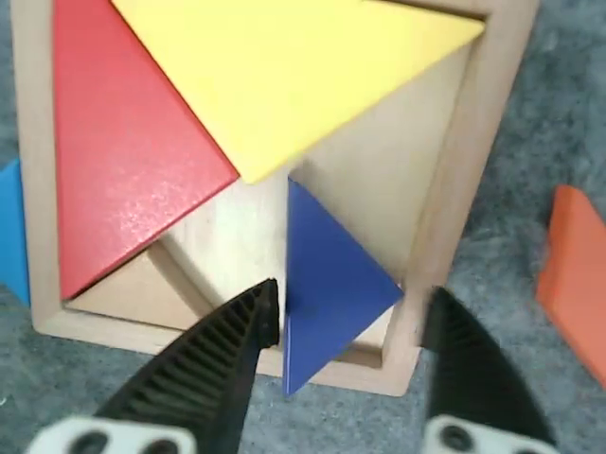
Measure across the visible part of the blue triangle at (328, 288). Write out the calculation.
Actual span ≈ 3.4 cm
Edges: (287, 287), (402, 290)
Span in the image = √((402 − 287)² + (290 − 287)²) = 115 px
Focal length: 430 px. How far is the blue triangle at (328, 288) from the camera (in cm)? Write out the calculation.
Distance from the camera = focal length × actual span / span in the image = 430 × 3.4 / 115 = 12.7 cm
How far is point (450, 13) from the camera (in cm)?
10.2
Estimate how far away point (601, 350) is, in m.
0.126
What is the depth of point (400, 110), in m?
0.117
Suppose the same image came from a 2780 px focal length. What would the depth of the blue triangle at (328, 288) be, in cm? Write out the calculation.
Distance from the camera = focal length × actual span / span in the image = 2780 × 3.4 / 115 = 82.2 cm
